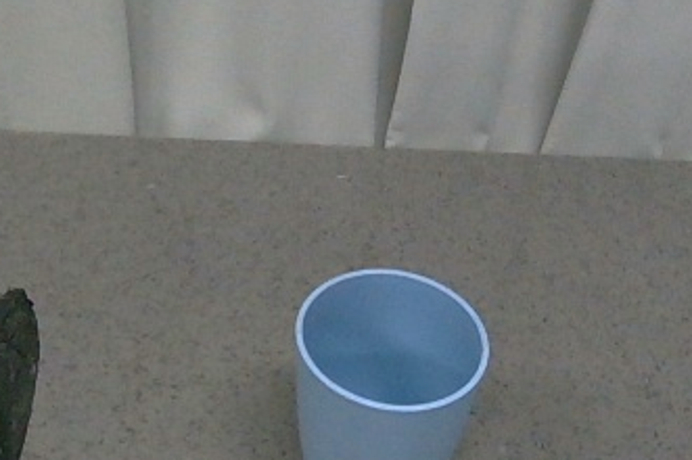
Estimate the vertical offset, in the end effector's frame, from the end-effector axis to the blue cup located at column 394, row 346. Down: 0.201 metres
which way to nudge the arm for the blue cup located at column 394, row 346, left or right right
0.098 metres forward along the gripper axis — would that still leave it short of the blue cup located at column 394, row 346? Yes
